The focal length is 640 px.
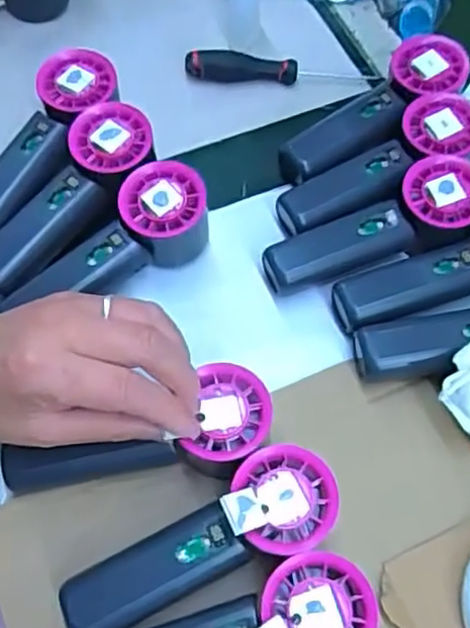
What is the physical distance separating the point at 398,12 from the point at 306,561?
0.49m

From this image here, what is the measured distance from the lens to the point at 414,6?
582mm

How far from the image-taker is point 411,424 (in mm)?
417

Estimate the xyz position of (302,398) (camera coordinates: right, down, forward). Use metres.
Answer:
(0.045, 0.057, 0.421)

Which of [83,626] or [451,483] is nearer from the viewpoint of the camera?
[83,626]

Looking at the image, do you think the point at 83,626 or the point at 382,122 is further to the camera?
the point at 382,122

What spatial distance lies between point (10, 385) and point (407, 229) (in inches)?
11.13

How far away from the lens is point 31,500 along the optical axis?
0.38 m

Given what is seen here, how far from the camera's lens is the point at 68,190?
1.440 ft

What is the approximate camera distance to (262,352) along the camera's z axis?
43.4cm

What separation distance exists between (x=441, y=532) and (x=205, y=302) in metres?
0.21

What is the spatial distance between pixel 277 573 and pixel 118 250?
221mm

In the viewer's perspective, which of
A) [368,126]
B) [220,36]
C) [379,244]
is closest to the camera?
[379,244]

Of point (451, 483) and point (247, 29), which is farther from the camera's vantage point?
point (247, 29)

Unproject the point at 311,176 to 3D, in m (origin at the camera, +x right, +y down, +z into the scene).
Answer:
(0.056, -0.100, 0.474)

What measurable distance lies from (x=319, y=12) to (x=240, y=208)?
0.23 m

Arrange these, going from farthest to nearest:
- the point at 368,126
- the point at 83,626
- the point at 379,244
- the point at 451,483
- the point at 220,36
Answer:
the point at 220,36, the point at 368,126, the point at 379,244, the point at 451,483, the point at 83,626

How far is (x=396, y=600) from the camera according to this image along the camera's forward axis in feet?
1.17

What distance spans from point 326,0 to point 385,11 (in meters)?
0.05

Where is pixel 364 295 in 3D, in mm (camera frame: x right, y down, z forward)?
(86, -11, 427)

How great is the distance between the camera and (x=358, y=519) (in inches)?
15.01

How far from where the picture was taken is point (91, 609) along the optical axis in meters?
0.32

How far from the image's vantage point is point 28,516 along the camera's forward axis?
1.228 feet
